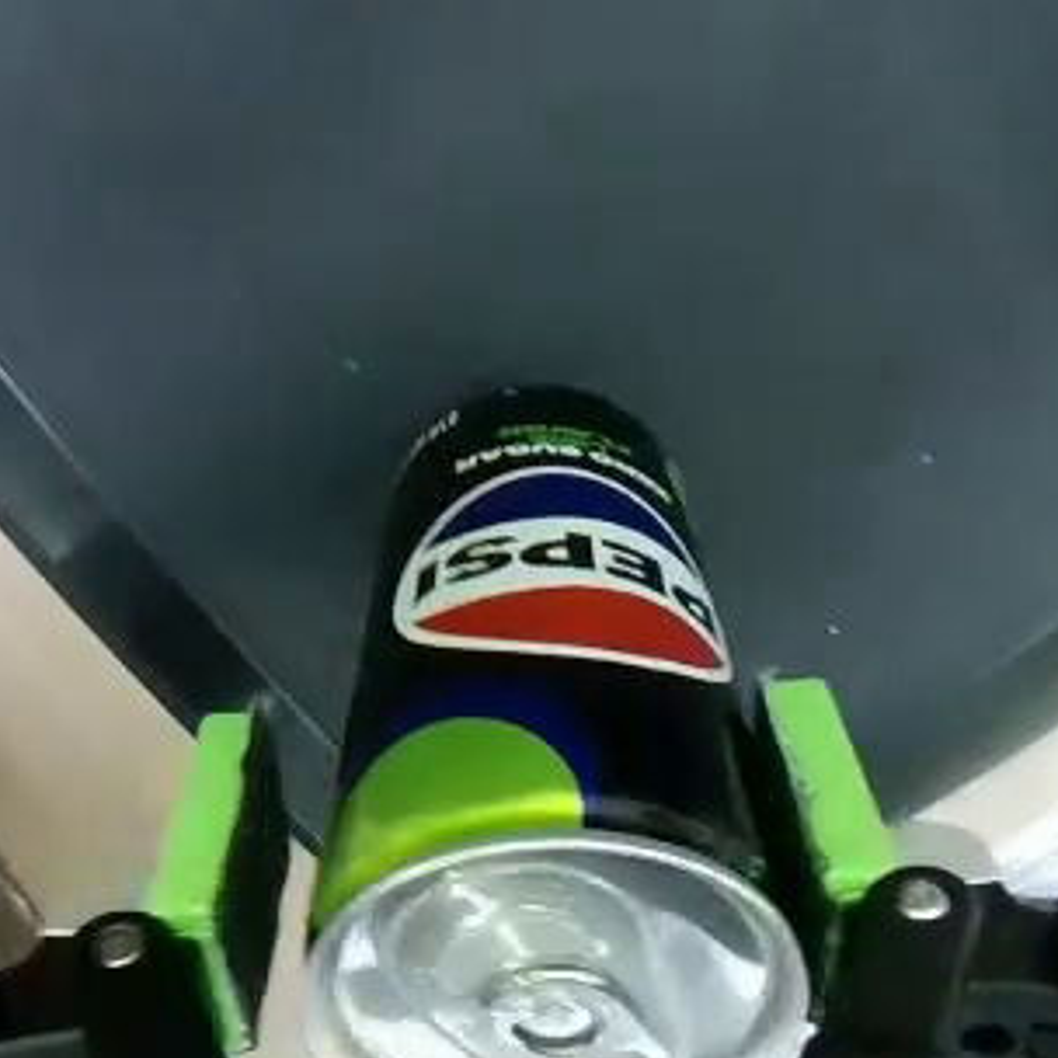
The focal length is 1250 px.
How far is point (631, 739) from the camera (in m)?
0.118
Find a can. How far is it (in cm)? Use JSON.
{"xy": [555, 962], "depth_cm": 11.0}
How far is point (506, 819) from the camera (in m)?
0.107
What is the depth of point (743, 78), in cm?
20.1
